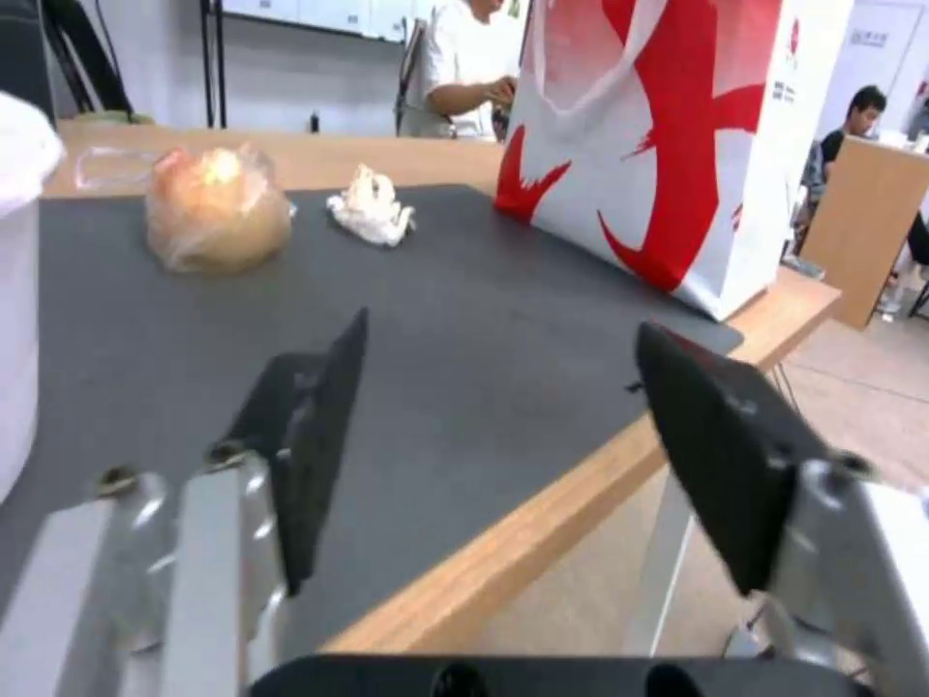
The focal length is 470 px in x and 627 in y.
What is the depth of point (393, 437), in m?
0.24
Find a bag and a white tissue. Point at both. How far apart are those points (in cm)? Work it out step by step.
Bag: pixel (663, 119), depth: about 40.6 cm
White tissue: pixel (366, 209), depth: about 42.1 cm
Difference across the image: about 26.7 cm
Depth difference = 42.1 - 40.6 = 1.5 cm
Total distance = sqrt(difference across the image^2 + depth difference^2) = sqrt(26.7^2 + 1.5^2) = 26.7 cm
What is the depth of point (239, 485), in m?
0.08
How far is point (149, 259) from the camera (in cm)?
32.8
